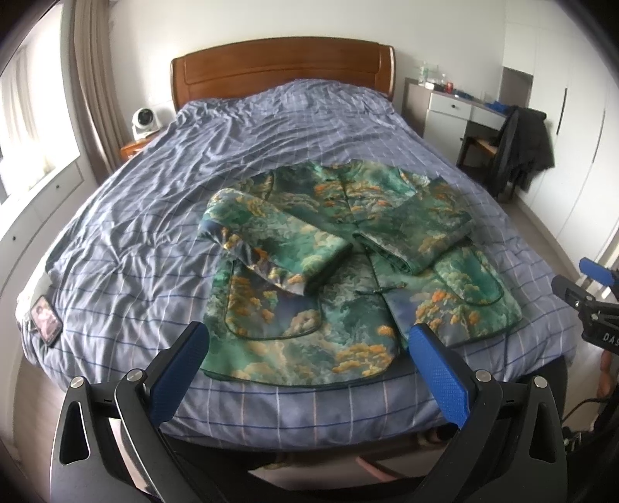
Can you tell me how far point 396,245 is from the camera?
0.40m

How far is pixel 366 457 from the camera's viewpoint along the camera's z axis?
532 millimetres

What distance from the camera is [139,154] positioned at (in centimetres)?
92.4

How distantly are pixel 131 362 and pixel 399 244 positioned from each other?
0.50 meters

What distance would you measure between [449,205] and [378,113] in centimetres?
111.3

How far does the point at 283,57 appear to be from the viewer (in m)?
1.35

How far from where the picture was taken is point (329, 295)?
35.9 cm

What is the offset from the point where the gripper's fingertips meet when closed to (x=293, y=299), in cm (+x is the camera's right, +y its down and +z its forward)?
(-2.2, 2.9, 22.2)

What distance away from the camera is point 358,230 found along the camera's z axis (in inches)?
17.31

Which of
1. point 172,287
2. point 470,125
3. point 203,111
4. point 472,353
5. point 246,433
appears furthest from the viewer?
point 470,125

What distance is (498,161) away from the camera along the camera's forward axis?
1.35m

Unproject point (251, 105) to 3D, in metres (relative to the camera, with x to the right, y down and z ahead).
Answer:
(-0.389, -1.045, 1.375)

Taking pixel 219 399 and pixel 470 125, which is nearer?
pixel 219 399

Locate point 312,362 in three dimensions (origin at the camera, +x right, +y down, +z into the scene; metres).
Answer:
(0.006, 0.137, 0.289)

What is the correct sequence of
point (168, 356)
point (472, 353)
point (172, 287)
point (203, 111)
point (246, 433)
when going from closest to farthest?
1. point (168, 356)
2. point (246, 433)
3. point (472, 353)
4. point (172, 287)
5. point (203, 111)

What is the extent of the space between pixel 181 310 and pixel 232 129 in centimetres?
107.5

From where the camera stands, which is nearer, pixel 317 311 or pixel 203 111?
pixel 317 311

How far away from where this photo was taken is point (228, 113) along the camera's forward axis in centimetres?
131.9

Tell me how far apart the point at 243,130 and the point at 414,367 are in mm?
1230

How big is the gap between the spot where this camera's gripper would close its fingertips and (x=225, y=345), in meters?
0.21

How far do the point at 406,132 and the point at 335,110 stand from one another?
0.48 metres

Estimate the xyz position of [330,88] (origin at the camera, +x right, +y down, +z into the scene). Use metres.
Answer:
(0.151, -1.146, 1.336)

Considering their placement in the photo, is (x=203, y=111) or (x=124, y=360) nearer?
(x=124, y=360)

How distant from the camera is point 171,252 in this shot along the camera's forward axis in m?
0.45

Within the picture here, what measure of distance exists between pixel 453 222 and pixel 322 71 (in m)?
1.71

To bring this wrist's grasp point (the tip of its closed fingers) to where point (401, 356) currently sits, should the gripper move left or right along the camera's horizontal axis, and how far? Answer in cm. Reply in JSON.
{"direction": "right", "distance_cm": 13.2}

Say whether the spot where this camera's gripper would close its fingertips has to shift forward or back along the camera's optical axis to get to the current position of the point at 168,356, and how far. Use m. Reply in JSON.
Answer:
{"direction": "back", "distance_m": 0.052}
